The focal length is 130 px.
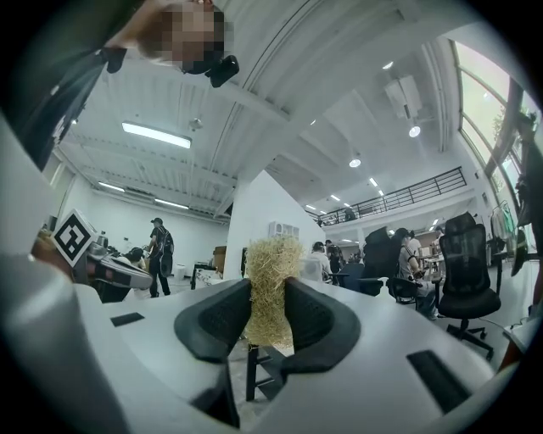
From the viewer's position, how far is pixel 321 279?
5.323 ft

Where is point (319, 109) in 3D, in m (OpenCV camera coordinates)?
(0.523, -1.119, 1.095)

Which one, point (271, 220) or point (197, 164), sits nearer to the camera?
point (197, 164)

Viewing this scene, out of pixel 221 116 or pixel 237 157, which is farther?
pixel 237 157

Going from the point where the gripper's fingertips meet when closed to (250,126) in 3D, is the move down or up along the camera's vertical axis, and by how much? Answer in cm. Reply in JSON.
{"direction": "up", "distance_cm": 130.2}

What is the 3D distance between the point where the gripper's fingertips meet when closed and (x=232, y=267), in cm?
224.6

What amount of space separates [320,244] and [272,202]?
2.22m

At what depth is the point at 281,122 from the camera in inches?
53.20

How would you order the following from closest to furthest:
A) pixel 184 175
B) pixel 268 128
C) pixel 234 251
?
pixel 268 128 < pixel 234 251 < pixel 184 175

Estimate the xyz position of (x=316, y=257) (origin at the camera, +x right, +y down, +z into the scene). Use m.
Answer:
(0.697, 0.666, 1.842)

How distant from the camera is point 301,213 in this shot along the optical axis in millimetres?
4548

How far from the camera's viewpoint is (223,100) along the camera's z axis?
1219mm

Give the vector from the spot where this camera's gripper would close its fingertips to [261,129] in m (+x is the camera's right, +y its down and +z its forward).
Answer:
(-0.121, -1.275, 1.534)

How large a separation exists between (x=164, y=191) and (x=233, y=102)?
3.70 meters

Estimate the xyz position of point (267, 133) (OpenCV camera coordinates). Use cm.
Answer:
(-4.2, -115.0, 164.6)

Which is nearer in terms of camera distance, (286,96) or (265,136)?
(286,96)

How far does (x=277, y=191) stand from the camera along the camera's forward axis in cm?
417.8

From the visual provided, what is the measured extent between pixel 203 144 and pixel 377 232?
2.79m

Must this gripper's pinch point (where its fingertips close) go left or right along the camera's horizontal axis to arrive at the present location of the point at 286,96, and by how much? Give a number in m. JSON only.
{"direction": "right", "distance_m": 0.191}

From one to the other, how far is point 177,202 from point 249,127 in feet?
11.99

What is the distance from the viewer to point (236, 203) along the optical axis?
2.43m

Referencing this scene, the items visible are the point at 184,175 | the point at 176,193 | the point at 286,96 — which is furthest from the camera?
the point at 176,193

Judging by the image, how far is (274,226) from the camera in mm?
3518

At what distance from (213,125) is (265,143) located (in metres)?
0.82

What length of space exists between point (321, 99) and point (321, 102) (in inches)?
1.43

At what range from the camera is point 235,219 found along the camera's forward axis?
2346 mm

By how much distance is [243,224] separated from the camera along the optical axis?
2.38 meters
